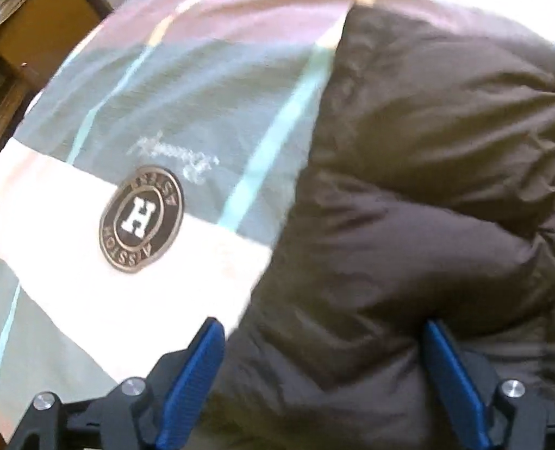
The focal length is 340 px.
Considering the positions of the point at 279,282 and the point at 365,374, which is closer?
the point at 365,374

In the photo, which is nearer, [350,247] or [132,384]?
[132,384]

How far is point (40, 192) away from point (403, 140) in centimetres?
33.7

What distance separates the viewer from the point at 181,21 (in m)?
0.300

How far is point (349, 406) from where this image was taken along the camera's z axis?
10.6cm

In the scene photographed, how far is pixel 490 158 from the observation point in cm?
10.8

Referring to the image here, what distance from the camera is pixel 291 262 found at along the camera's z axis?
13.4 centimetres

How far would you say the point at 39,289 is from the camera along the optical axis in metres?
0.243

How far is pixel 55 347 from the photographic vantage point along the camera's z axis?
0.219 metres

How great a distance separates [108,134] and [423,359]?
29.5 centimetres

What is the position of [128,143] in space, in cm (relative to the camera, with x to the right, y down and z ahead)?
(-12.7, -6.8, 25.7)

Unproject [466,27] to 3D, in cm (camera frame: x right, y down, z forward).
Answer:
(14.3, -16.0, 19.9)

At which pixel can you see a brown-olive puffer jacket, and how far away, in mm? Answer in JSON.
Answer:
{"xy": [457, 194], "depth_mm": 114}

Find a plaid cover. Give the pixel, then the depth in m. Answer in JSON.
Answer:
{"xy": [169, 107], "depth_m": 0.255}

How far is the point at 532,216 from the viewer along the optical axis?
104 mm

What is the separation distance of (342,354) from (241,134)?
165 millimetres

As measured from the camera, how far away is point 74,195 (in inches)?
10.29

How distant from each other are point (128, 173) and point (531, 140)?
0.263 meters
